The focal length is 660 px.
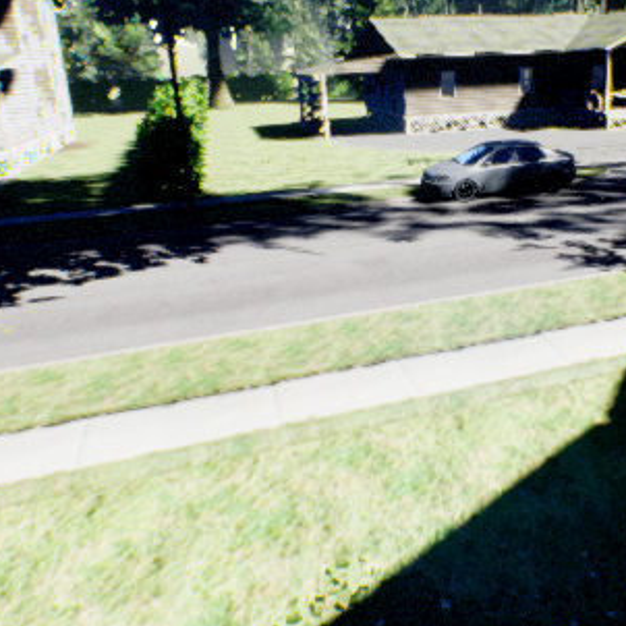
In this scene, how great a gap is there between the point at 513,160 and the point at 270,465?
47.8 ft

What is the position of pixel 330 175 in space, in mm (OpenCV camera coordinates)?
(758, -5440, 25911)

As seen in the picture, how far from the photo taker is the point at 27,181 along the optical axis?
2958 cm

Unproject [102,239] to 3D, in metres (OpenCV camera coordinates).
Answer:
(-5.35, -2.06, 18.93)

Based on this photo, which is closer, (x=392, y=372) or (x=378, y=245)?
(x=392, y=372)

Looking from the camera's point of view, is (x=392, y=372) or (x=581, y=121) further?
(x=581, y=121)

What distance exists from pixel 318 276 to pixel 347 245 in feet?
7.58

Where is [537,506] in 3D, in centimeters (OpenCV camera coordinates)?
(225, 191, 655)

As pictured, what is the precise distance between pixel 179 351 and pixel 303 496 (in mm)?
4361

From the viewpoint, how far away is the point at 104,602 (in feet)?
21.1

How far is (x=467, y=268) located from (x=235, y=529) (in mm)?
8257

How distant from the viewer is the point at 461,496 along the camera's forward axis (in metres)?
6.89

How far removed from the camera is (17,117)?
3514cm

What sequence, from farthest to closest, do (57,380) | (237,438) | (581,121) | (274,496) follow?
1. (581,121)
2. (57,380)
3. (237,438)
4. (274,496)

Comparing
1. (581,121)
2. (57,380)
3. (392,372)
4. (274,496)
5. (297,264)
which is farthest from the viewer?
(581,121)

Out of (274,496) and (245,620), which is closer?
(245,620)

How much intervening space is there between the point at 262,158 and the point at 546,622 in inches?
1116

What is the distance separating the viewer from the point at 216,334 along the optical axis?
37.6ft

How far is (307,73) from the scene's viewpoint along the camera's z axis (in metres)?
38.1

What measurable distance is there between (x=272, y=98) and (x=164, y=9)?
61186 mm

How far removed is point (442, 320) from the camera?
10.9 m

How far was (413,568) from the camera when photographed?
6.11m

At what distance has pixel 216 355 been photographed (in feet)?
35.1
